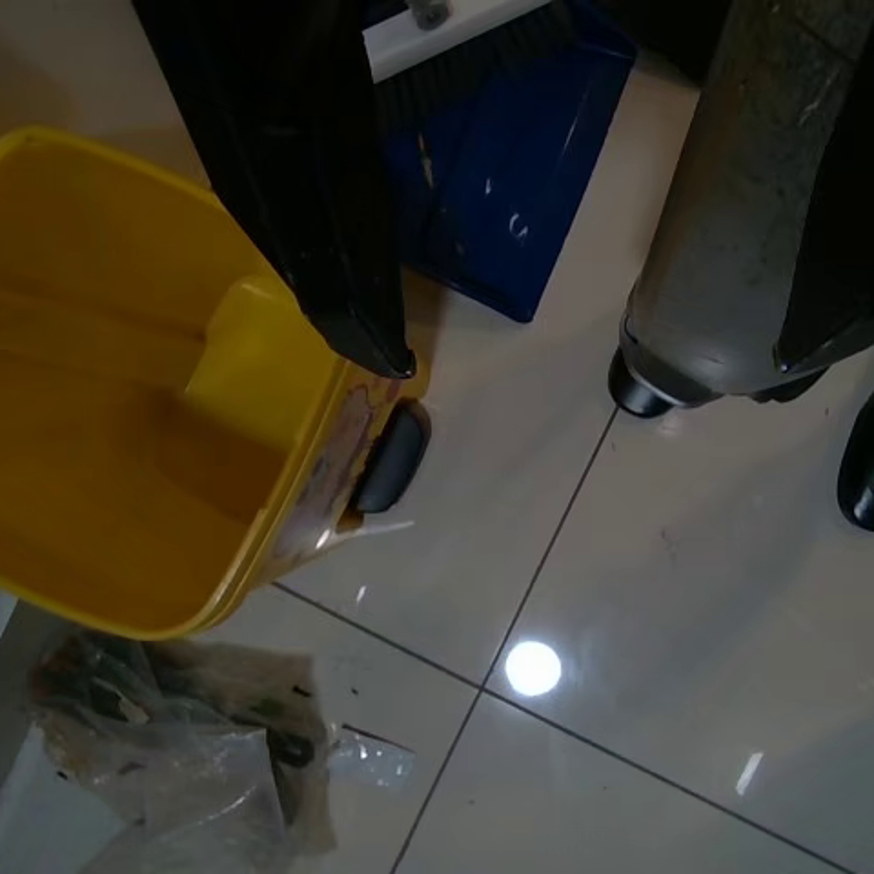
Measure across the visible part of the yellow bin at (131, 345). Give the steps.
Actual span ≈ 23.5 cm
Edge pixels: (16, 592), (204, 191)
Apparent span = √((204 − 16)² + (592 − 191)²) = 443 px
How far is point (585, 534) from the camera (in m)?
0.662
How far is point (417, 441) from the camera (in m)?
0.643
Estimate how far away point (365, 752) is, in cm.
67.4
